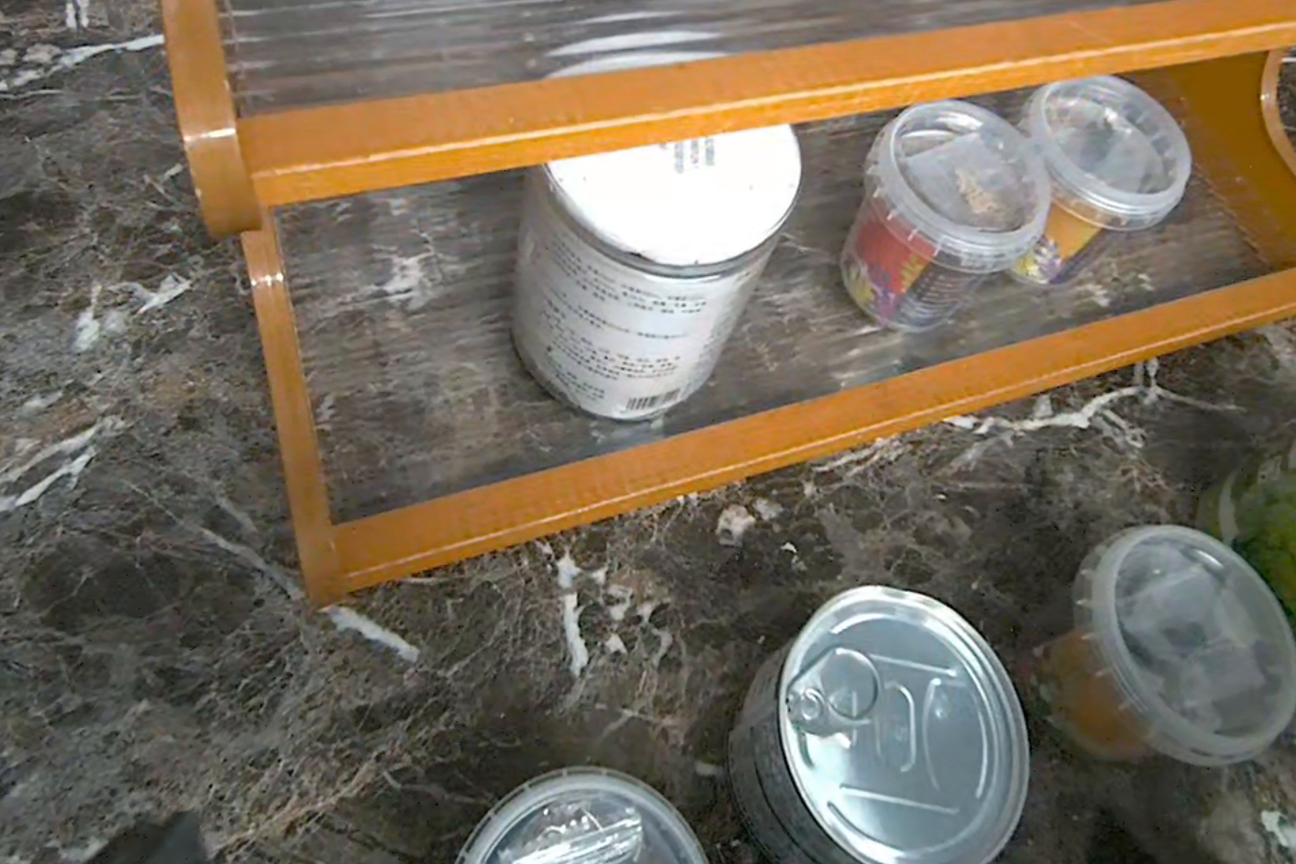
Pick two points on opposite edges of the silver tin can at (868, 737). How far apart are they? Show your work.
Physical size ≈ 7.6 cm
Edge pixels: (774, 700), (1026, 799)
Size in the image = sqrt((1026 - 774)^2 + (799 - 700)^2) = 271 px
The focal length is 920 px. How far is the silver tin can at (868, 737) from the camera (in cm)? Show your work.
Depth = focal length * physical size / size in the image = 920 * 7.6 / 271 = 25.8 cm
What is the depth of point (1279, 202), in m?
0.463
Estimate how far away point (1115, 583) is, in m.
0.290
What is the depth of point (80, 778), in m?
0.270
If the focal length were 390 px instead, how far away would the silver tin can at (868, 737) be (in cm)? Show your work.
Depth = focal length * physical size / size in the image = 390 * 7.6 / 271 = 10.9 cm
